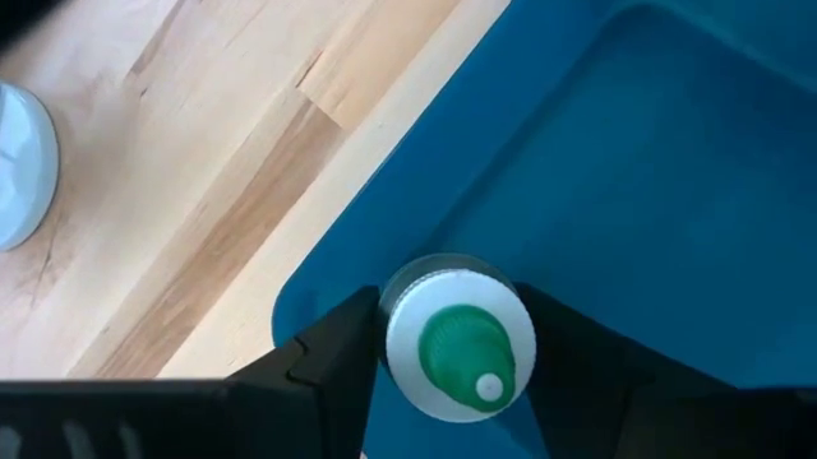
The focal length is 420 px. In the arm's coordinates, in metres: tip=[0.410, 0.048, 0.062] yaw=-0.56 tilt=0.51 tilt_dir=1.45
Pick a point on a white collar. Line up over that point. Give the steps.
White collar: pixel (409, 370)
Where the gripper would land: (449, 305)
Error right in the picture ≈ -0.005 m
Error up in the picture ≈ -0.013 m
Picture right, in the arm's axes = (cos(yaw), sin(yaw)) = (cos(-0.56), sin(-0.56)) = (0.847, -0.531)
Picture up, in the arm's axes = (-sin(yaw), cos(yaw)) = (0.531, 0.847)
Move = error right × picture right + error up × picture up = -0.005 × (0.847, -0.531) + (-0.013) × (0.531, 0.847) = (-0.011, -0.008) m
Target = tip + move = (0.410, 0.048) + (-0.011, -0.008) = (0.399, 0.040) m
Length of the move = √((-0.011)² + (-0.008)²) = 0.014 m
Lined up to begin with (within 0.02 m)? 0.014 < 0.02, so yes
